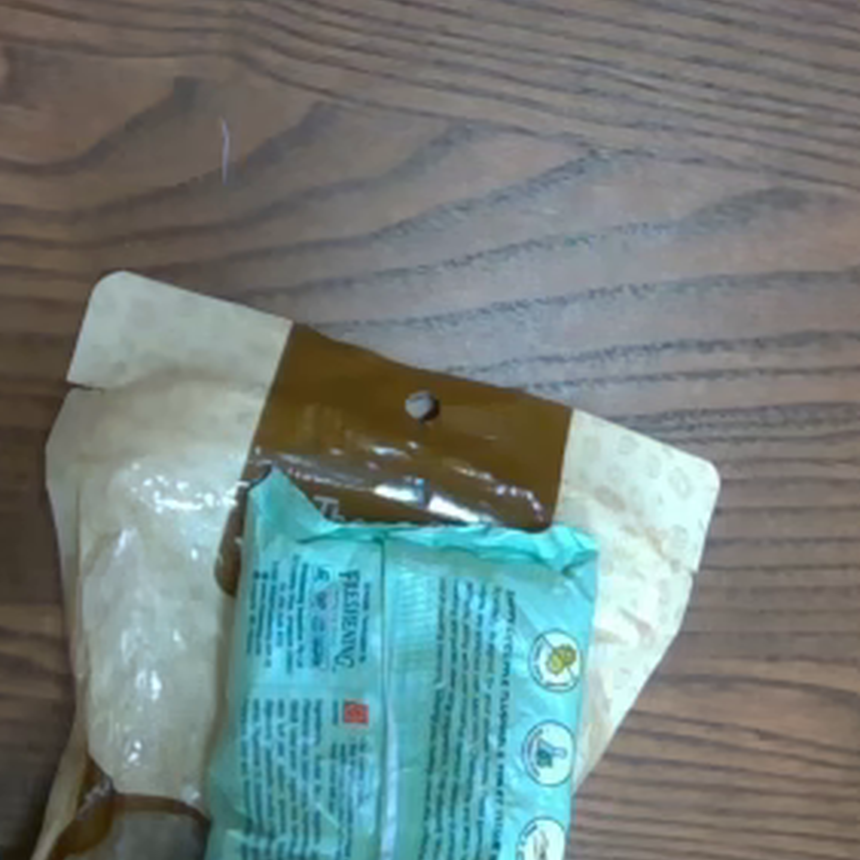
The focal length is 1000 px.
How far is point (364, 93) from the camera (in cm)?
22.5
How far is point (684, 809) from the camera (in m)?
0.26
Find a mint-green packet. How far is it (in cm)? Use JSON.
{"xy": [410, 641], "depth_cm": 20.0}
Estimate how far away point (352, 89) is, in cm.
22.4
